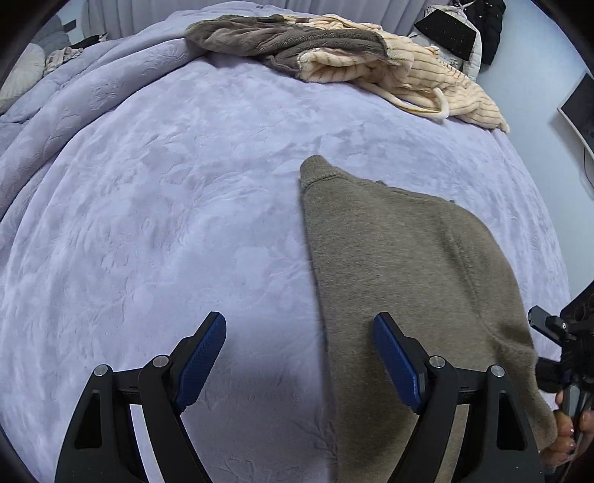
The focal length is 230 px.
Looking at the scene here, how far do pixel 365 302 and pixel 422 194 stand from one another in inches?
4.94

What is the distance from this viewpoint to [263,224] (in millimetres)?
187

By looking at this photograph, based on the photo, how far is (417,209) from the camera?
18.4cm

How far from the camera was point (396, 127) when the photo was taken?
0.25 metres

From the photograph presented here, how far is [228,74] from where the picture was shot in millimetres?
285

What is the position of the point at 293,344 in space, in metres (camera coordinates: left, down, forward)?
(0.004, 0.065, 0.154)

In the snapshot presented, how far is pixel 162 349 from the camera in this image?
13.7 centimetres

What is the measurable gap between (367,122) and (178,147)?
22.0 cm

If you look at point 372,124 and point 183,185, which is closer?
point 183,185

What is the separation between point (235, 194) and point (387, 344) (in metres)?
0.17

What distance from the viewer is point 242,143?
21.1cm

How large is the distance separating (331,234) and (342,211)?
0.79 inches

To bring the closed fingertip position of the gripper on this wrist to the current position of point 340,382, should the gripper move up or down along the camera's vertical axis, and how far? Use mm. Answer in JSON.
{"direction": "down", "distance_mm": 47}

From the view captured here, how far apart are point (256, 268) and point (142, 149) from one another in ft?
0.60

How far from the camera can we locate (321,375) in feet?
0.48

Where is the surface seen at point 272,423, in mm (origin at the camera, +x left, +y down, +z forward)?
(18, 117, 124)

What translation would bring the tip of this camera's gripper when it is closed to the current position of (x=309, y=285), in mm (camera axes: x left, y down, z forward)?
(-8, -10, 42)

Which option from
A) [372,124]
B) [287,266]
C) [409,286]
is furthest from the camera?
[372,124]

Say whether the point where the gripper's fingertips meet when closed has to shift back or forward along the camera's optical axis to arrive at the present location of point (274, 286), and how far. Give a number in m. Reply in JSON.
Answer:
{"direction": "forward", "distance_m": 0.039}

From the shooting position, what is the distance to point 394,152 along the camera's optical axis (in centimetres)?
23.2

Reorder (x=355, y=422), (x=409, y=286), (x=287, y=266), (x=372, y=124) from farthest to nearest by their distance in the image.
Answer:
(x=372, y=124) > (x=287, y=266) > (x=409, y=286) > (x=355, y=422)

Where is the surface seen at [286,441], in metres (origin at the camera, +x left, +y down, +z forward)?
(0.008, 0.131, 0.119)

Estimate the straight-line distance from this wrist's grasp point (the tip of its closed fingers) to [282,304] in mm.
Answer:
37

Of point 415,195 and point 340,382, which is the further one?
point 415,195

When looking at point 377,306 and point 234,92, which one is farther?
point 234,92

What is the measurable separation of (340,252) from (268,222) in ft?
0.22

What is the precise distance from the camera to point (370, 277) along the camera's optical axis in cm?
14.7
